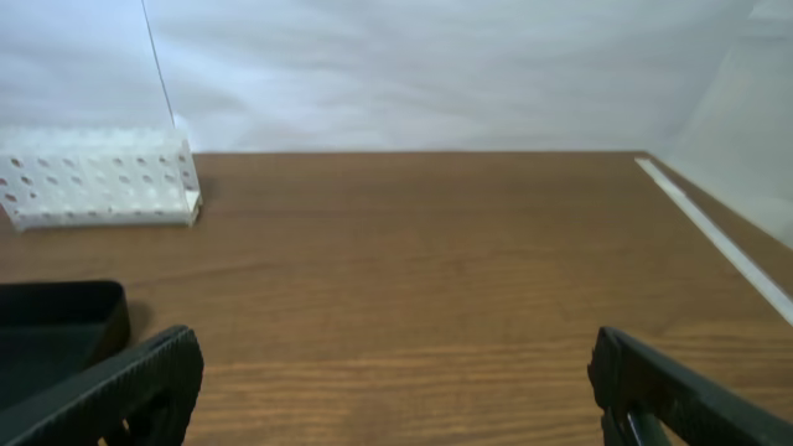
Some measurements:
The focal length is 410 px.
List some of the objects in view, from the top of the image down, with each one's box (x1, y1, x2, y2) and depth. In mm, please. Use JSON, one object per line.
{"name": "white perforated basket", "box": [0, 128, 201, 230], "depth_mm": 404}
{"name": "black plastic bin", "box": [0, 281, 130, 411], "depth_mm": 323}

